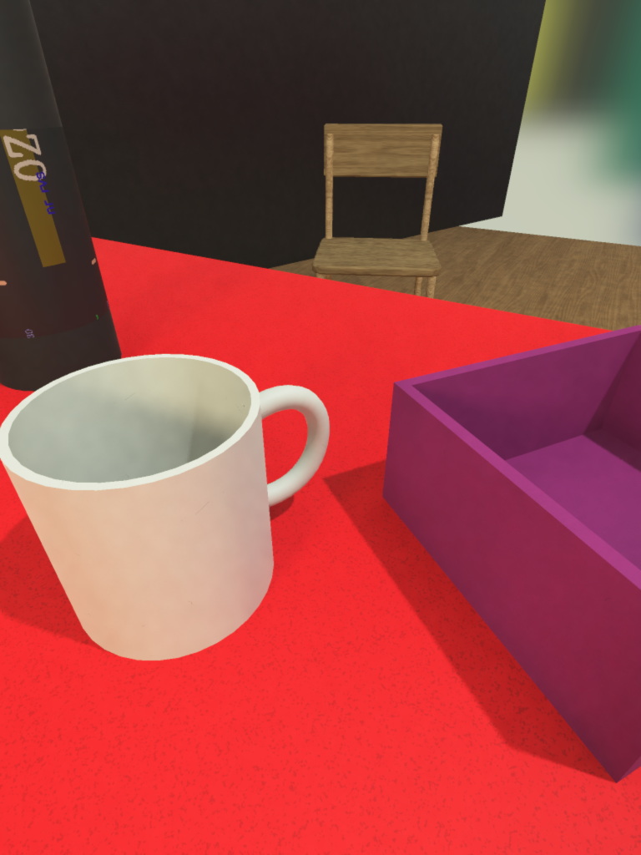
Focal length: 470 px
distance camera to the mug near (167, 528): 14 centimeters
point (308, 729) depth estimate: 15 centimeters
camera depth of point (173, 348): 39 centimeters
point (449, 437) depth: 18 centimeters
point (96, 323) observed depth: 34 centimeters
